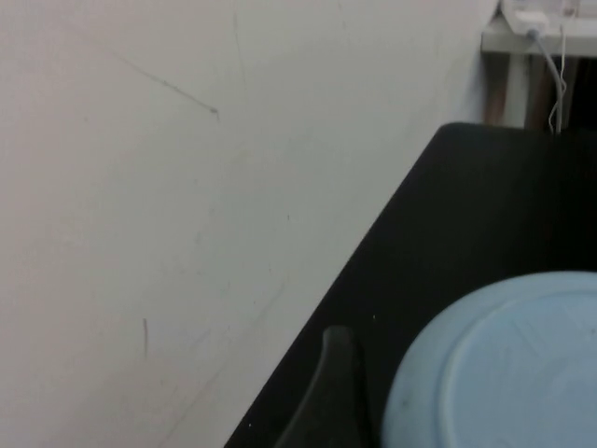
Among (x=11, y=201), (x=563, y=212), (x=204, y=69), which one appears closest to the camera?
(x=11, y=201)

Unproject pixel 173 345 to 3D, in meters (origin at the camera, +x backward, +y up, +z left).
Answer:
(-0.401, -0.082, 0.089)

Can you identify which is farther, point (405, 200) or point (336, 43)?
point (405, 200)

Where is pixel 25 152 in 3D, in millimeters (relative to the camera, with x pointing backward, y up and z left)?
(-270, 36, 130)

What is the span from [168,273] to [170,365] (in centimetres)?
7.1

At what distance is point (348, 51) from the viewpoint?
0.53m

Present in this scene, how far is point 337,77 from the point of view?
52.2cm

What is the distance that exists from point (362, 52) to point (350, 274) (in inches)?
9.71

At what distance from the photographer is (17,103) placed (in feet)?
0.86

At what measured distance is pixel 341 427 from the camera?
7.8 centimetres

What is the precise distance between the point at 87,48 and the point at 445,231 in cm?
51.7

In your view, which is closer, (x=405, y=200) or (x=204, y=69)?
(x=204, y=69)

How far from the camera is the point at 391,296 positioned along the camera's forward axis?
2.040 ft

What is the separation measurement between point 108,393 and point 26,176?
0.15m

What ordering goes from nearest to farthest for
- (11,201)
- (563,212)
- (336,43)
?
(11,201), (336,43), (563,212)

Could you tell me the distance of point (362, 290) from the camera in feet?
2.08

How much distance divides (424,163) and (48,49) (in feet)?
2.17

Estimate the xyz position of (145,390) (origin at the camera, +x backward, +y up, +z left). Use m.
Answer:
(-0.382, -0.108, 0.104)

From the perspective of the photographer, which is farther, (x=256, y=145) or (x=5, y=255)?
(x=256, y=145)

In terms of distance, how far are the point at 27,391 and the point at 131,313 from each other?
0.07 m

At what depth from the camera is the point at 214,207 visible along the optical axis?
0.41 meters

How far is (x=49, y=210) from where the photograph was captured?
0.944 feet

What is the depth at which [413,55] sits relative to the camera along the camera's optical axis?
0.67 m
